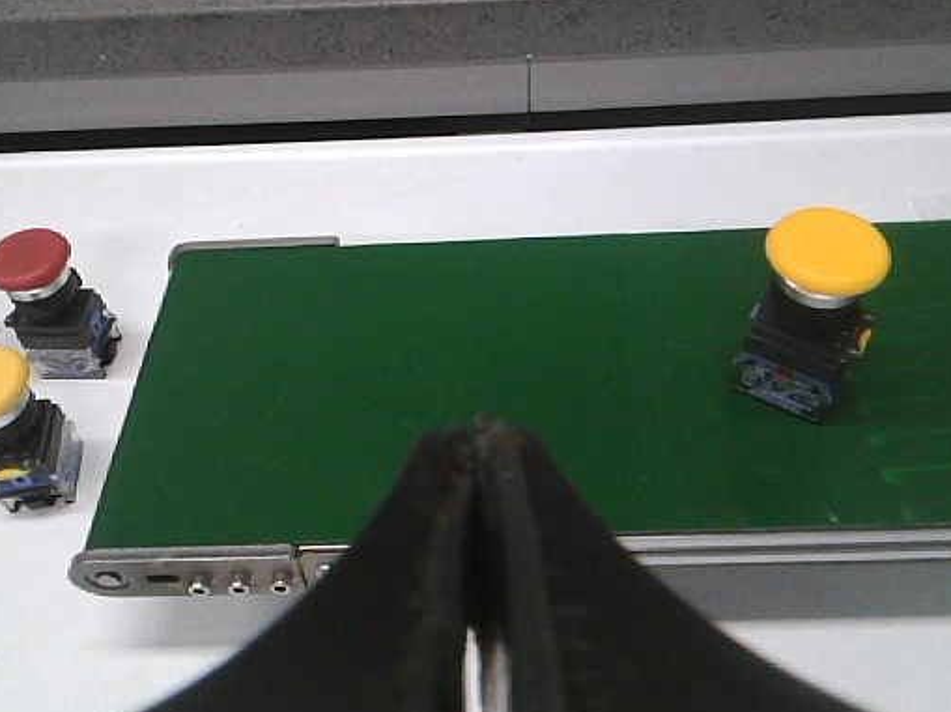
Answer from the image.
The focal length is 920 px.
Would a left-to-right scan of this photo reach the red button at pixel (25, 260) before the yellow button at pixel (823, 247)?
Options: yes | no
=> yes
To fix the centring error on the yellow button at pixel (823, 247), should the camera be rotated left or right?
Options: left | right
=> right
